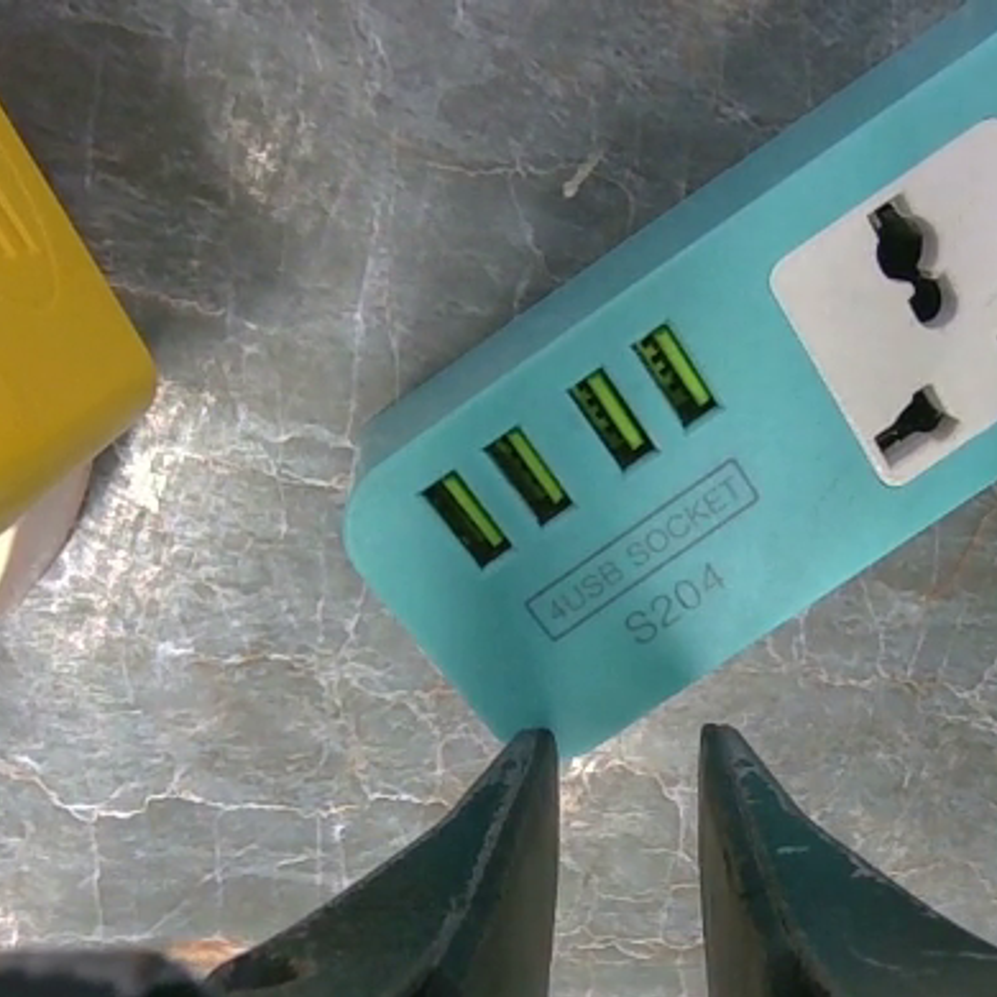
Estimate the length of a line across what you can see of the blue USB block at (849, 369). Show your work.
Actual span ≈ 5.2 cm
Opposite edges: (717, 179), (947, 510)
Span in pixels = √((947 - 717)² + (510 - 179)²) = 403 px
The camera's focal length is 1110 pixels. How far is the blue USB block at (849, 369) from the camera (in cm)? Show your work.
Depth = focal length · actual span / span in pixels = 1110 · 5.2 / 403 = 14.3 cm
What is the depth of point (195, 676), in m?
0.170
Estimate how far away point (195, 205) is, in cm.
14.6
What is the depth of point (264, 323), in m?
0.153
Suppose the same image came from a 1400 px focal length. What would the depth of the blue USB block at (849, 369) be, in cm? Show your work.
Depth = focal length · actual span / span in pixels = 1400 · 5.2 / 403 = 18.1 cm
